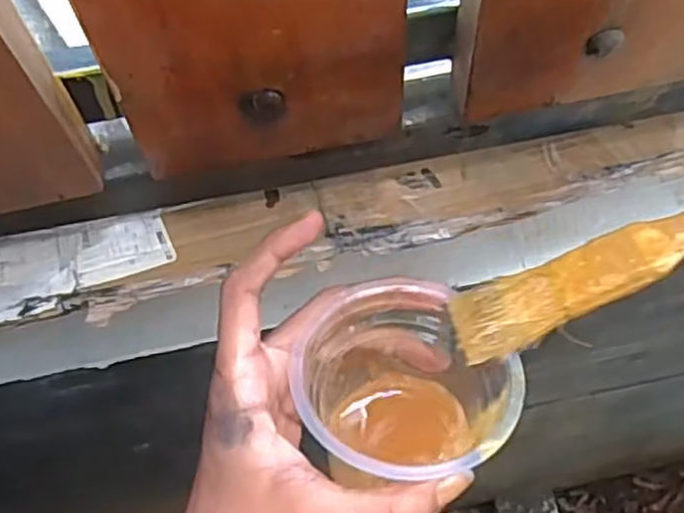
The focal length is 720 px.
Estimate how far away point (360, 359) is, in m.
0.27
